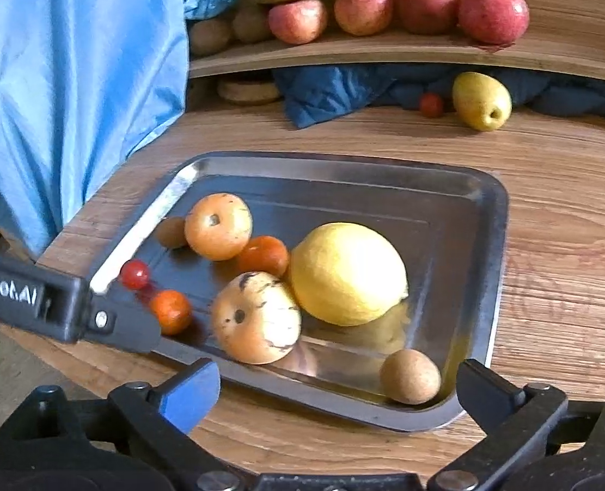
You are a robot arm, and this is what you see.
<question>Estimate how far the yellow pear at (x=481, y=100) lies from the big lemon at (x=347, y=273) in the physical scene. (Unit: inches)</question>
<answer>8.5</answer>
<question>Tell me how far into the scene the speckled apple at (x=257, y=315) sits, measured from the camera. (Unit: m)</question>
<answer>0.205</answer>
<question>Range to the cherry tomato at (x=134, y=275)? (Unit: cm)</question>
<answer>29.0</answer>
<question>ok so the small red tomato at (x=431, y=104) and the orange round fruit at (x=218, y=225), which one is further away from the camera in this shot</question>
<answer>small red tomato</answer>
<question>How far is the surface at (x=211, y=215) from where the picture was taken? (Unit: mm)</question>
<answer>280</answer>
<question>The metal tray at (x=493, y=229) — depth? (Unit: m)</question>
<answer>0.241</answer>
